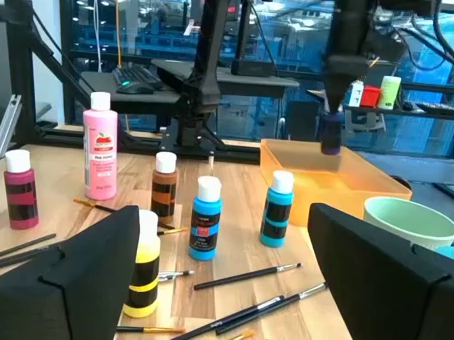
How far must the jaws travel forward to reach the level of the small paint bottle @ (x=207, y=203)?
Something like 8.9 inches.
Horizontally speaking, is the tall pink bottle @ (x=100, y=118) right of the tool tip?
no
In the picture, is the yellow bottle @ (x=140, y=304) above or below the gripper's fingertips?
The yellow bottle @ (x=140, y=304) appears below the gripper's fingertips in the picture.
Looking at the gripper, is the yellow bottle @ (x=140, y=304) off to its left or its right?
I'd say left.
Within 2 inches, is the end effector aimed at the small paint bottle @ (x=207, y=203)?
no
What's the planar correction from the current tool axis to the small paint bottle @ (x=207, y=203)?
Shift 0.1 inches to the left and 4.6 inches down.
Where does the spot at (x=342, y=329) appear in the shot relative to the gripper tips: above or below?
The spot at (x=342, y=329) appears below the gripper tips in the shot.
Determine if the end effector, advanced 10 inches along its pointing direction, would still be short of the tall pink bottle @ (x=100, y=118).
yes
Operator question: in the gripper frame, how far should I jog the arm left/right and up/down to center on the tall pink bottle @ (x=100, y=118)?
The sideways and vertical offset from the gripper's axis to the tall pink bottle @ (x=100, y=118) is 6.0 inches to the left and 2.1 inches down.
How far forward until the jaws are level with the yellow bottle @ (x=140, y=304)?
It's 5.3 inches.
